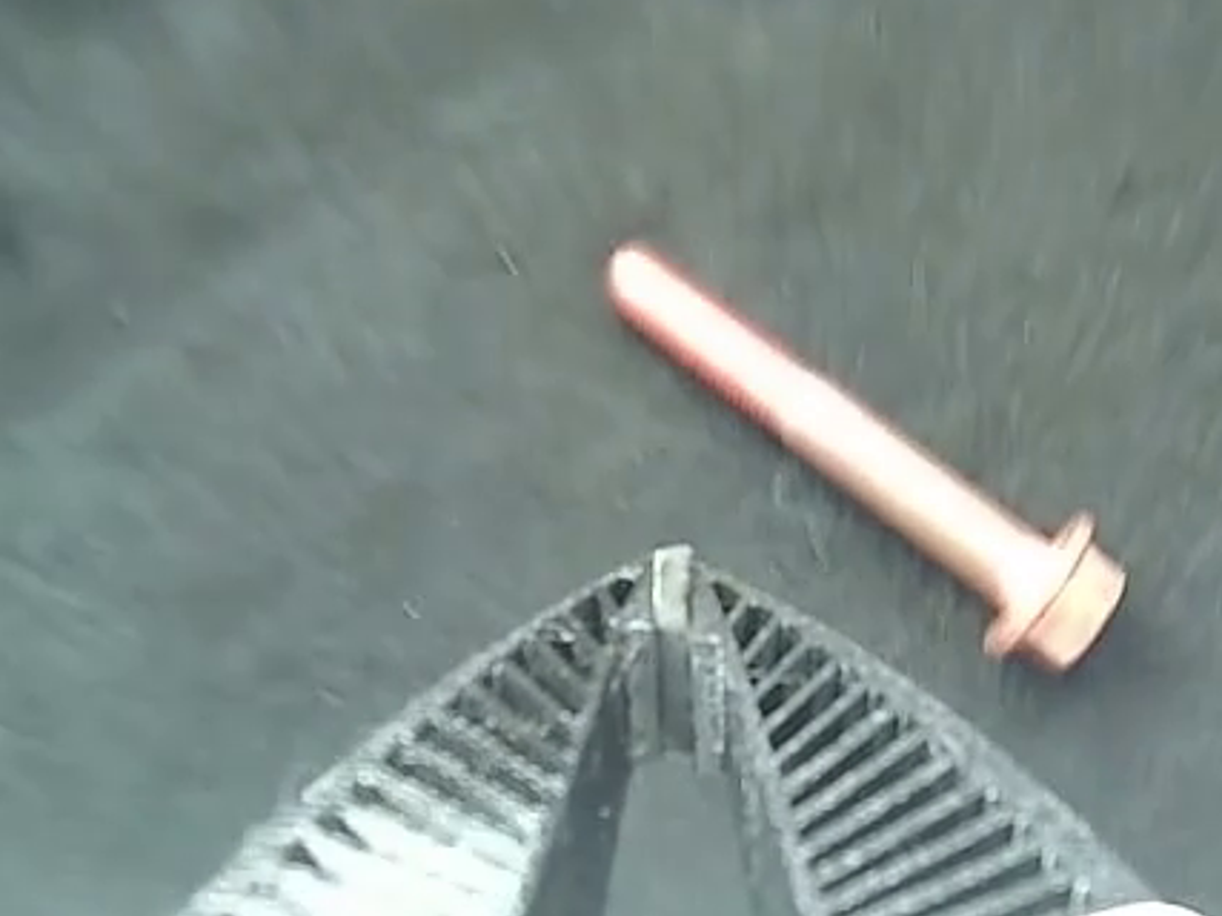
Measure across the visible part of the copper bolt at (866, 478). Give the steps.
Actual size ≈ 6.2 cm
Edges: (679, 365), (1105, 623)
Size in pixels = sqrt((1105 - 679)^2 + (623 - 365)^2) = 498 px
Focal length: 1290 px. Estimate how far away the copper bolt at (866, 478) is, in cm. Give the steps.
Distance = focal length * actual size / size in pixels = 1290 * 6.2 / 498 = 16.1 cm
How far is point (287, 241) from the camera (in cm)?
16.8
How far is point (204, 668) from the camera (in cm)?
16.4
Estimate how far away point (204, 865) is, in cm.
16.3
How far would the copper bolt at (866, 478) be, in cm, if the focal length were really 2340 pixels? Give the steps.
Distance = focal length * actual size / size in pixels = 2340 * 6.2 / 498 = 29.1 cm
